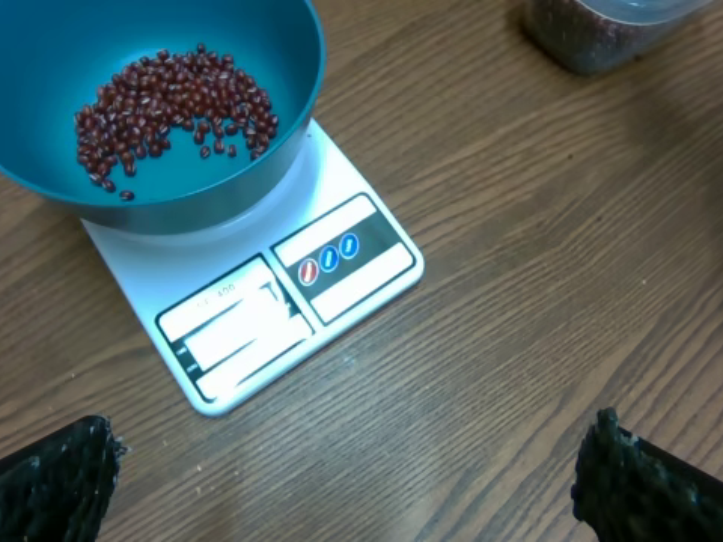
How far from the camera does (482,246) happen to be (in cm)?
31.3

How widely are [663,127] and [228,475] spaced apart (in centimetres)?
37.8

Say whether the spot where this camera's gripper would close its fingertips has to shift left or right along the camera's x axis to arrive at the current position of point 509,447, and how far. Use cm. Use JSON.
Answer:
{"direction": "right", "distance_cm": 8.3}

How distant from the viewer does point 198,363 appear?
0.25 meters

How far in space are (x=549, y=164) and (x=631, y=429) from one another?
0.584 feet

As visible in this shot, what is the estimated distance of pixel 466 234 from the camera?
316 mm

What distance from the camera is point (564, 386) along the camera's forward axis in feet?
0.92

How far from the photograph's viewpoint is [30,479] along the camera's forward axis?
7.1 centimetres

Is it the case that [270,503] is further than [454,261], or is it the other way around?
[454,261]

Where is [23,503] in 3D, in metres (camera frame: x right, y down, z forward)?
(-0.049, 0.034, 0.070)

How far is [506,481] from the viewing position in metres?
0.26

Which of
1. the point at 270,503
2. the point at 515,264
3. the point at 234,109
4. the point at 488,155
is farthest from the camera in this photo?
the point at 488,155

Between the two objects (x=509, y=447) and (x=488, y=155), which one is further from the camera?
(x=488, y=155)

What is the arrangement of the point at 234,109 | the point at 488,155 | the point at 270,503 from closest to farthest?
the point at 270,503, the point at 234,109, the point at 488,155

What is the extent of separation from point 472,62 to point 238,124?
0.641 feet

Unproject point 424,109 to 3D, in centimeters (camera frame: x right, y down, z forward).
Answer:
(4.5, -11.7, 35.4)

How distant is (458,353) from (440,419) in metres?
0.04

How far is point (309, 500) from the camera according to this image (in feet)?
0.81

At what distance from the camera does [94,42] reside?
0.28 m

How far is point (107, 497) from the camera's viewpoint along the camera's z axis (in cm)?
9.3

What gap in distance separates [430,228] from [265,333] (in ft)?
0.41

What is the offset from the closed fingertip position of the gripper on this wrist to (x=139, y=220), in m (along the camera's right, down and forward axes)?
(-0.095, -0.056, 0.117)

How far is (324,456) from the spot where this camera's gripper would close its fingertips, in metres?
0.17

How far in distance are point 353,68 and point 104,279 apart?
22.8 centimetres

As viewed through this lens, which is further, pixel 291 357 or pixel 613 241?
pixel 613 241

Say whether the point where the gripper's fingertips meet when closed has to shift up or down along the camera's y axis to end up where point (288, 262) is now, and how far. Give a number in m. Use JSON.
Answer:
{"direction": "up", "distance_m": 0.039}

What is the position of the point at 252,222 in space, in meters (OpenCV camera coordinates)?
(-0.063, -0.028, 0.282)
